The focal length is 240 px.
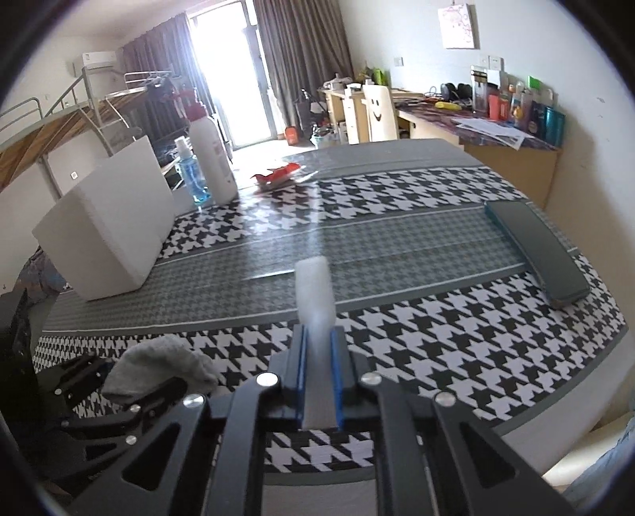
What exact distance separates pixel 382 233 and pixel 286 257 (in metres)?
0.10

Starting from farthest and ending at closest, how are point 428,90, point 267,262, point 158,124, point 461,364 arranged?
point 158,124 → point 428,90 → point 267,262 → point 461,364

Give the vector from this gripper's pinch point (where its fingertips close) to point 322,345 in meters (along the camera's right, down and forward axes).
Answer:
(0.001, 0.003, -0.005)

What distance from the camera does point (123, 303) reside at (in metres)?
0.24

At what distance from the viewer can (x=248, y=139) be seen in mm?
3386

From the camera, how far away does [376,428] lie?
0.06 meters

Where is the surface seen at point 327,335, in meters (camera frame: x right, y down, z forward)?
(0.005, 0.035, 0.128)

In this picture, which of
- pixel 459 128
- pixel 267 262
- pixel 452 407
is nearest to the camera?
pixel 452 407

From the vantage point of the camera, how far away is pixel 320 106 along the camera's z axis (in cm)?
254.3

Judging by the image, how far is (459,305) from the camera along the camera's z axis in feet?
0.56

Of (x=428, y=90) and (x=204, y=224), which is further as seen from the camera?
(x=428, y=90)

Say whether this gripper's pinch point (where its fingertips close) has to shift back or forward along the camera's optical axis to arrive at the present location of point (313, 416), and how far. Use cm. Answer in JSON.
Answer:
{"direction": "back", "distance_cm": 2.4}

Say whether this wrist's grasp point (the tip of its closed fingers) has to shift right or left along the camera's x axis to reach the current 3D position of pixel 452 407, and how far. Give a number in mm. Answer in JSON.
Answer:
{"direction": "right", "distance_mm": 43}

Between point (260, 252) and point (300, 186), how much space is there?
148mm

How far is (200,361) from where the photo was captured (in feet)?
0.49

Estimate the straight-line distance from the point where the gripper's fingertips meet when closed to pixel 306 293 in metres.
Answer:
0.03

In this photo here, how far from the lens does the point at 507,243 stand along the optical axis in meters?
0.20

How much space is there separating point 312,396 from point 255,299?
0.12 metres

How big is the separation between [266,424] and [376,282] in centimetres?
15.6

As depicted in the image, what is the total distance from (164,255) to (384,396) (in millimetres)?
336

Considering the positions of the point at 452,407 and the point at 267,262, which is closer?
the point at 452,407

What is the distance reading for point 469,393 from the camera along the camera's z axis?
12.2 centimetres

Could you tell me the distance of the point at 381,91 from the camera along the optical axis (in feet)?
2.60

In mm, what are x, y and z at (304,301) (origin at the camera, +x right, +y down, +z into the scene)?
(-8, 18, 145)

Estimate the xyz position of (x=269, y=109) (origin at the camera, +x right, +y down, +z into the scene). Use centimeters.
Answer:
(-74.9, -247.0, 309.7)

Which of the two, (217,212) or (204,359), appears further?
(217,212)

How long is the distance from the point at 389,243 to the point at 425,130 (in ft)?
2.22
